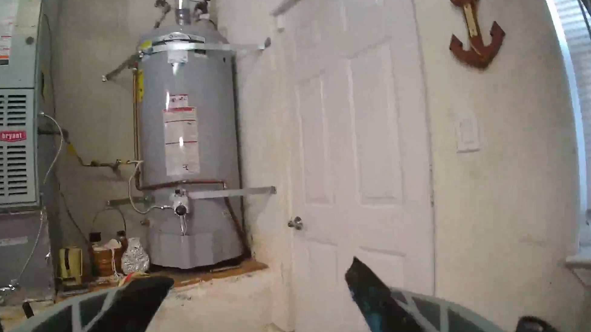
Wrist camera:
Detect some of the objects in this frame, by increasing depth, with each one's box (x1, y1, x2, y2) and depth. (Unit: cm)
- white light switch: [456, 111, 481, 152]; 79.3 cm
- gray water heater: [138, 20, 244, 268]; 166.7 cm

